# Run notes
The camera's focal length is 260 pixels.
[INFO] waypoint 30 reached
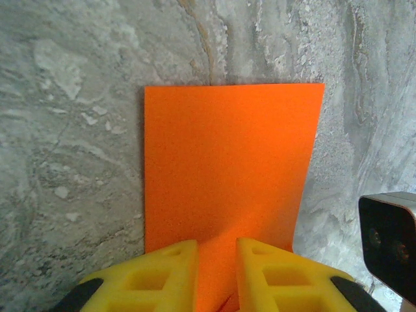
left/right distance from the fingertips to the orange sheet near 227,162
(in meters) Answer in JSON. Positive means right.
{"right_m": 0.004}
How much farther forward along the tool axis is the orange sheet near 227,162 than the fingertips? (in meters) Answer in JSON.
{"answer_m": 0.012}
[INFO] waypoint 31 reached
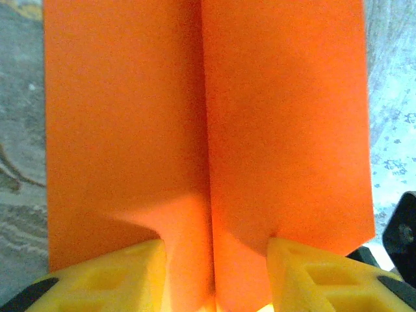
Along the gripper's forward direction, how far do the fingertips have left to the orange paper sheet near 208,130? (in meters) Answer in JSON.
{"answer_m": 0.024}
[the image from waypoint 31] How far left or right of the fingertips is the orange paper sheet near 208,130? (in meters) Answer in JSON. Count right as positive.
{"right_m": -0.003}
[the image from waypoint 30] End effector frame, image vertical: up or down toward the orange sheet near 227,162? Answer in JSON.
{"answer": "up"}
